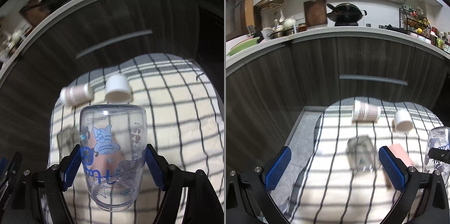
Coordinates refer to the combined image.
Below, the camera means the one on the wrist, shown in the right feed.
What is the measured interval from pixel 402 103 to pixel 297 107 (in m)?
0.857

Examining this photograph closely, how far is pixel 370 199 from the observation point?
18.2 cm

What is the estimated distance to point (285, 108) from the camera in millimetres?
757

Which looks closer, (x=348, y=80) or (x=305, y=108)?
(x=348, y=80)

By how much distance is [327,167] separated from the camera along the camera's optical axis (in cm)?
25.8

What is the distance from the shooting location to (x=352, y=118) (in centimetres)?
36.4

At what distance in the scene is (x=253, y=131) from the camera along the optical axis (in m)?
0.437

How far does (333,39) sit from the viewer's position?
0.622m

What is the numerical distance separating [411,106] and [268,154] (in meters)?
0.877

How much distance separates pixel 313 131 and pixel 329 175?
0.754 meters

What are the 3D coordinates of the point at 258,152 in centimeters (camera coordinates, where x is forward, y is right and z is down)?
(46.3, -46.8, 23.3)

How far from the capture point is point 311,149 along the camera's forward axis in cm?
82.0

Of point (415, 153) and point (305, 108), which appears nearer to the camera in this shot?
point (415, 153)

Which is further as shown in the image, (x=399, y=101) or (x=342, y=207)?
(x=399, y=101)

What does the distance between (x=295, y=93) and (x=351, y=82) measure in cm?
49.9

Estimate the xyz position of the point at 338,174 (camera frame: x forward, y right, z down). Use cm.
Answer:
(24.1, 0.2, 16.2)

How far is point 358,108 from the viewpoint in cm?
33.8
